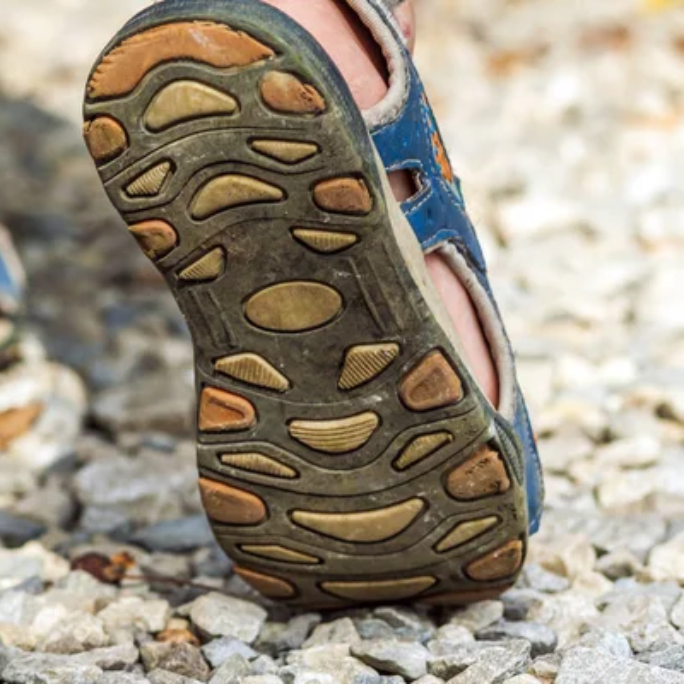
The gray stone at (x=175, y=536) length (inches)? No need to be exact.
1 in

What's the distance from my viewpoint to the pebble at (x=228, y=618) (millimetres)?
599 mm

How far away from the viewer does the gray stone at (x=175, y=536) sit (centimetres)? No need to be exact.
66 cm

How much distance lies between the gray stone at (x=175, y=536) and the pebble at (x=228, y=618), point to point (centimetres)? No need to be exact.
7 cm

